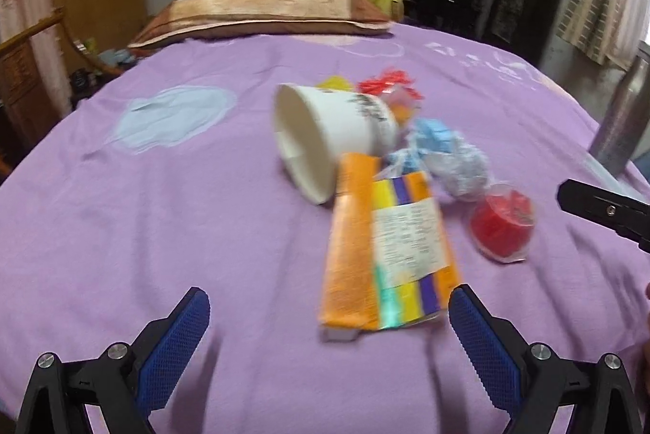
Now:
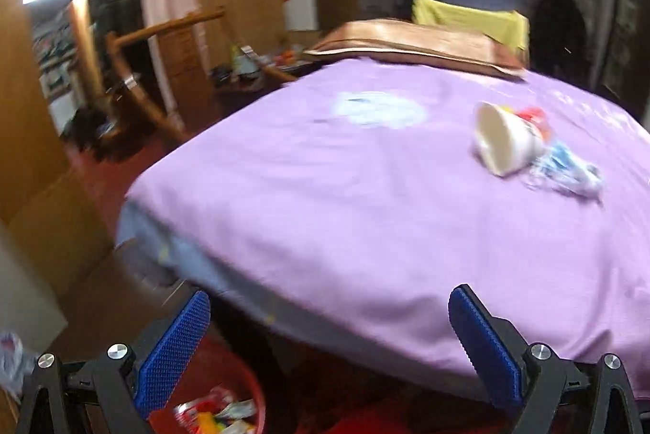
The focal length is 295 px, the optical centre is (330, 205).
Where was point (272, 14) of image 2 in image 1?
[132, 2]
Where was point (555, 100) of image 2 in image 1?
[430, 54]
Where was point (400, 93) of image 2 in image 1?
[208, 81]
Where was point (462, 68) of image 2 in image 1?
[311, 30]
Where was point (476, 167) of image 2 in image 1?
[279, 195]
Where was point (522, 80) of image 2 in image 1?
[388, 34]
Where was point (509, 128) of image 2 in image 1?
[320, 119]
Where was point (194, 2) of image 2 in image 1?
[46, 7]
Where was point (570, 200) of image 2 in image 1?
[450, 222]
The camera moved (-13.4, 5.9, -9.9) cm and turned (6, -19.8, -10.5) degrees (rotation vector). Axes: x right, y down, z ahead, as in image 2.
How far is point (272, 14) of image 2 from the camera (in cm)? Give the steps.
Match in image 1: (132, 2)
Lens distortion: too large to triangulate
Depth ≈ 216.8 cm
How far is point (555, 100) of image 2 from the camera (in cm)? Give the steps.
Match in image 1: (430, 54)
Lens distortion: too large to triangulate
Depth ≈ 53.8 cm
